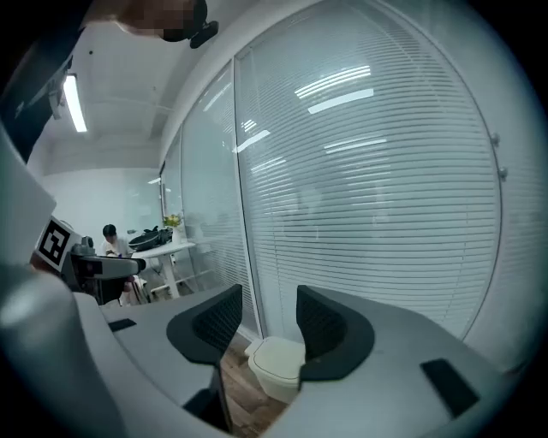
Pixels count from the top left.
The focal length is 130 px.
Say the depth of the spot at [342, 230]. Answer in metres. 0.405 m.
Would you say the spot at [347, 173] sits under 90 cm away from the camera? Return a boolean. True
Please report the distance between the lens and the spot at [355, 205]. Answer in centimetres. 37.0 cm.
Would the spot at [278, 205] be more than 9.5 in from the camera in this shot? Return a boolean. True
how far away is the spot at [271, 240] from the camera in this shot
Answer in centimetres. 59.3 cm.
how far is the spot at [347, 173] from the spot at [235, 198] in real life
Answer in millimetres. 553 mm.
